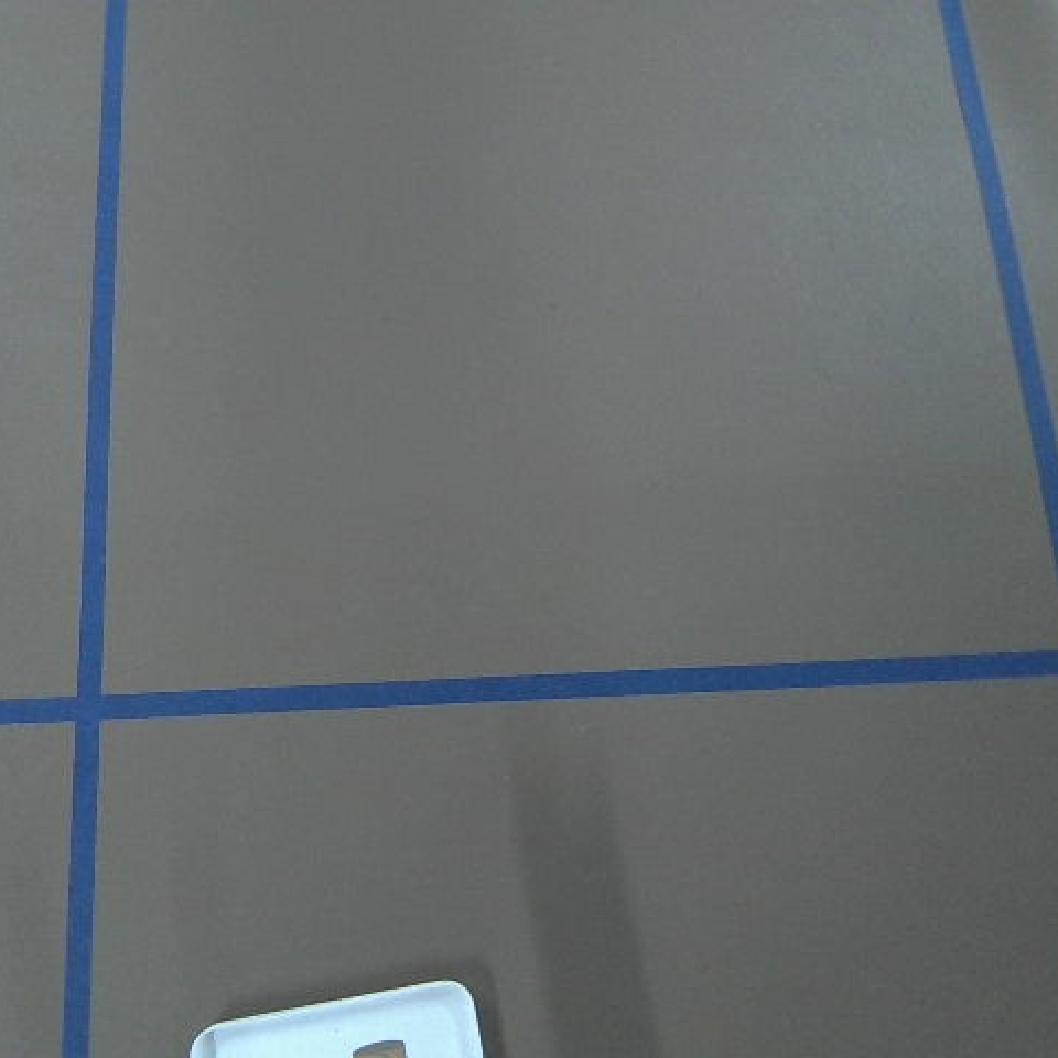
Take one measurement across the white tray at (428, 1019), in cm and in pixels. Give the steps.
Real size: about 8.7 cm
Edges: (239, 1019), (474, 1019)
Size in pixels = 474 - 239 = 235 px
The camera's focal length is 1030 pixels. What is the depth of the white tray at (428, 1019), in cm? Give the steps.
Depth = focal length * real size / size in pixels = 1030 * 8.7 / 235 = 38.1 cm
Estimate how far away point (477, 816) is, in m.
0.398
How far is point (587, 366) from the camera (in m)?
0.444
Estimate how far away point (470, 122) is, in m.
0.476
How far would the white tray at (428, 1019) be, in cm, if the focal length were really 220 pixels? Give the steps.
Depth = focal length * real size / size in pixels = 220 * 8.7 / 235 = 8.1 cm
